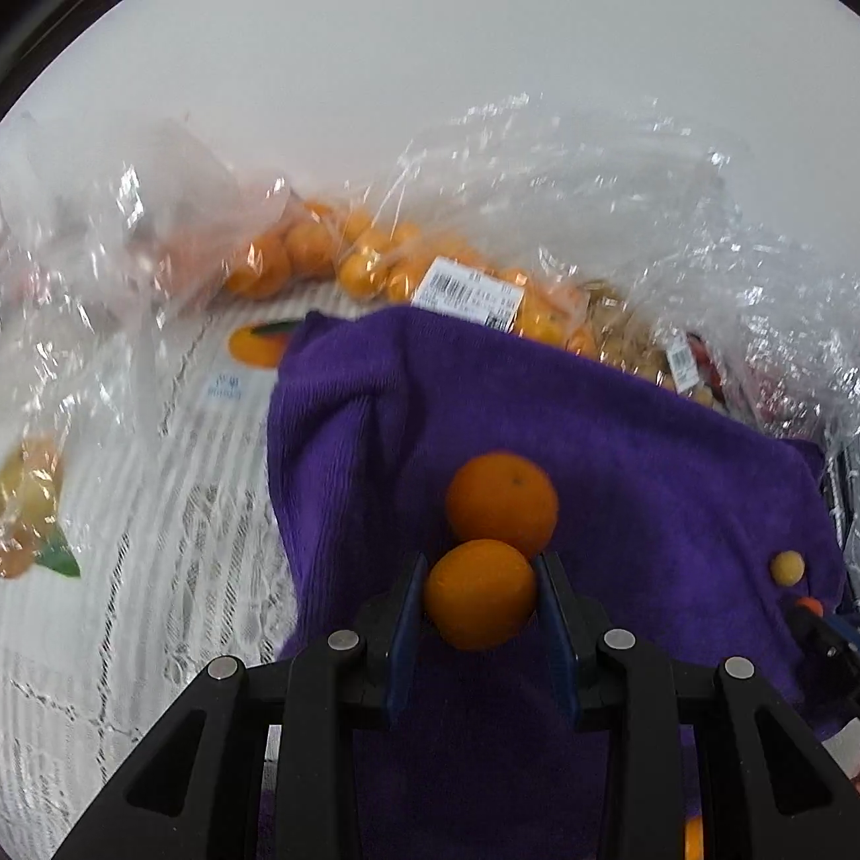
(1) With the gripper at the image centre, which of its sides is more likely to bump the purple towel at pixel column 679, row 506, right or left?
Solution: Right
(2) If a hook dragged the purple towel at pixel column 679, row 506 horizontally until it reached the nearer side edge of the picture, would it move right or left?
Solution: Right
